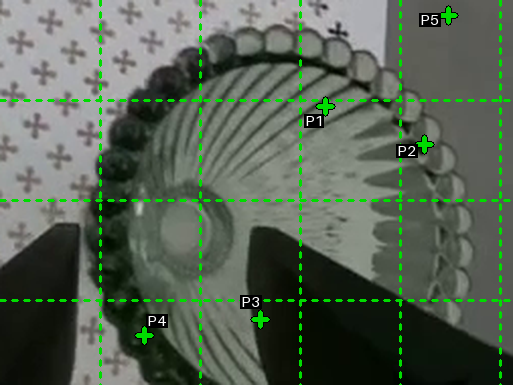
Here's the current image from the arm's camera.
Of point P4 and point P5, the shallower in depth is point P4.
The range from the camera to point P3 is 0.103 meters.
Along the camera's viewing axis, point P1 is 0.138 meters out.
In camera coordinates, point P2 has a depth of 0.140 meters.
